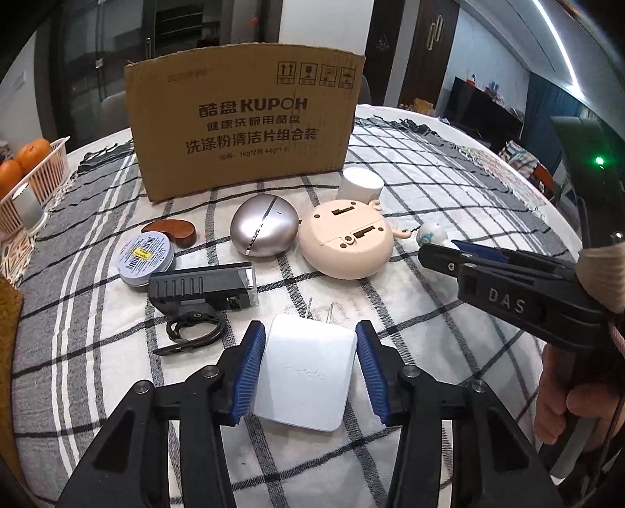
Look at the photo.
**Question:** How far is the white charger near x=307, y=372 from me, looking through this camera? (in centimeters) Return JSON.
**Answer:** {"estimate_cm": 10}

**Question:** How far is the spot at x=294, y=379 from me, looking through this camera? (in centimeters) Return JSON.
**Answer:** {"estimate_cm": 10}

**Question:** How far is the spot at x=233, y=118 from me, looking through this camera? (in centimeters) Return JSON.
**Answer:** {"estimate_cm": 18}

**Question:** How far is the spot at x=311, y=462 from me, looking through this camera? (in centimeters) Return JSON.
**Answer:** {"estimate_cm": 10}

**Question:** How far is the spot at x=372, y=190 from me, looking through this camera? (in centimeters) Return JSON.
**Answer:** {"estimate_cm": 20}

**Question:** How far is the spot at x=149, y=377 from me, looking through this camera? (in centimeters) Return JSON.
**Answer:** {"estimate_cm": 11}

